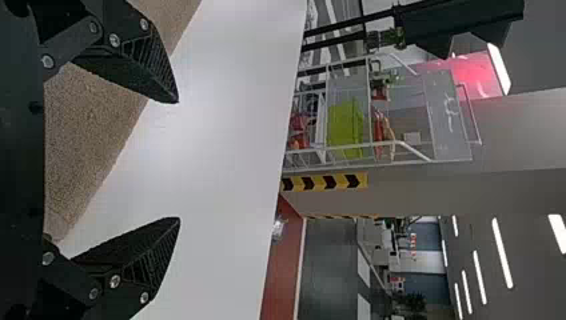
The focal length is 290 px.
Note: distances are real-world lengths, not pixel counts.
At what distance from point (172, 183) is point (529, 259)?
18.491 feet

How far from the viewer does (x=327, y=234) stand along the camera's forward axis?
172.06 inches

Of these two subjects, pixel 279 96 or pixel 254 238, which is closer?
pixel 254 238

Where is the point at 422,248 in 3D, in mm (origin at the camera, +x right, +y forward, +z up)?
(5126, 10941, -3418)

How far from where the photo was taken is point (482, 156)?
207.1 centimetres

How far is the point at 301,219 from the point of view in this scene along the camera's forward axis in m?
3.38

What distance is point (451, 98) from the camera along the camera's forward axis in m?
1.88

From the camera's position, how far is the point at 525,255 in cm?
438.7

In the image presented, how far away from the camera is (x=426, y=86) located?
1953mm

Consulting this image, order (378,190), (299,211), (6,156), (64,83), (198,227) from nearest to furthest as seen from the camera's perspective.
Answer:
(6,156) < (64,83) < (198,227) < (378,190) < (299,211)

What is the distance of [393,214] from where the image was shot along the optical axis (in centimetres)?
278.3

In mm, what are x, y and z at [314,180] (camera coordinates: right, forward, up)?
(228, 2467, -186)

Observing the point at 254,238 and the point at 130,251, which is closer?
the point at 130,251

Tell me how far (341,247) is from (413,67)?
3.42 metres

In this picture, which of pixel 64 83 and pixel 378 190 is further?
pixel 378 190

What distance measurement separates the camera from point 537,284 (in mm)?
4100

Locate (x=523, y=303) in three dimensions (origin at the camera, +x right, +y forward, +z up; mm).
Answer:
(3788, 4609, -2320)

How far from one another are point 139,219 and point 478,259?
8572mm

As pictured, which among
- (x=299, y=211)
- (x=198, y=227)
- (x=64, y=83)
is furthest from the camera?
(x=299, y=211)

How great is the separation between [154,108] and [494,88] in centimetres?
354.6

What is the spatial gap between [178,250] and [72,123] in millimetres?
188

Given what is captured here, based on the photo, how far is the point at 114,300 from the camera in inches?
5.39

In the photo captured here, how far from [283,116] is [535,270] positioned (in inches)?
203.82
